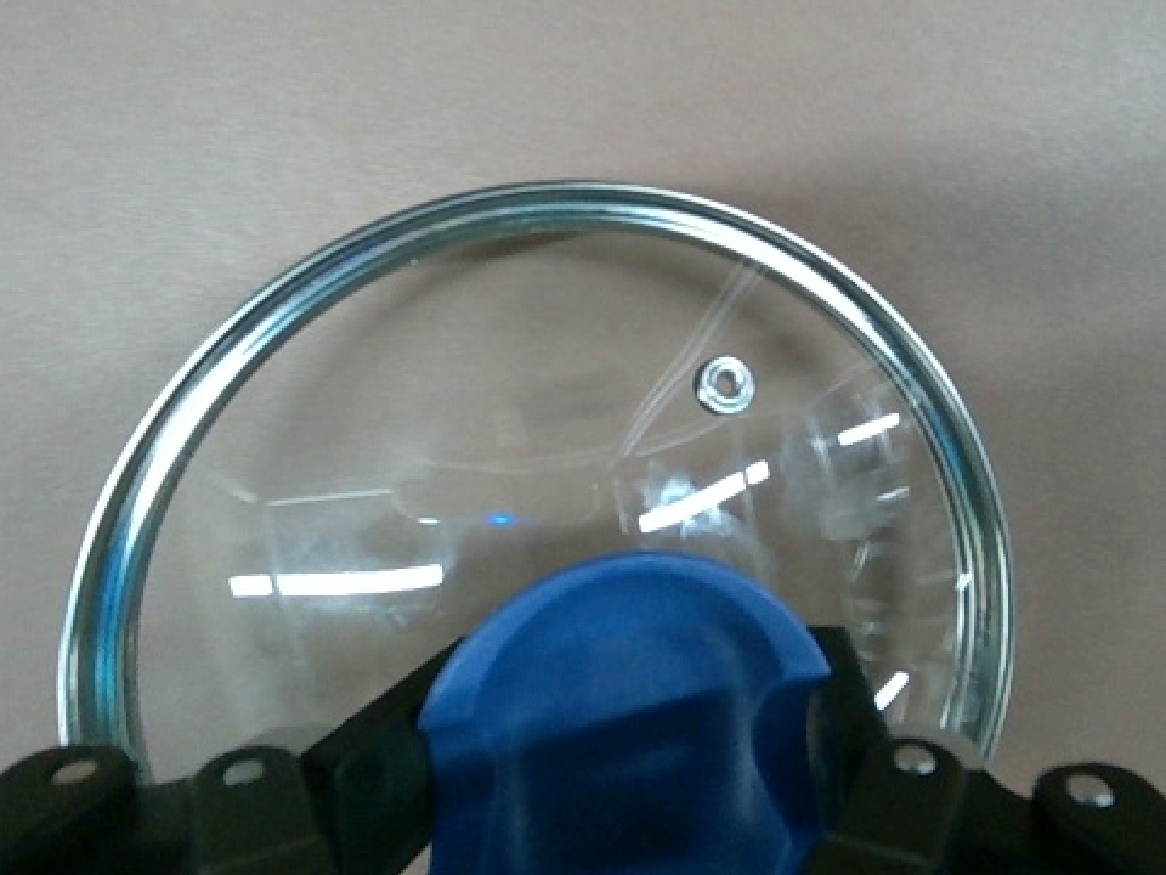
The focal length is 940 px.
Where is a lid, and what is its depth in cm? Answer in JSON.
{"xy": [508, 387], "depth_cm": 18.8}
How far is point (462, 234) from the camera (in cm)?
17.6
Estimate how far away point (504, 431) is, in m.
0.19
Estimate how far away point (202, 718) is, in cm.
19.0
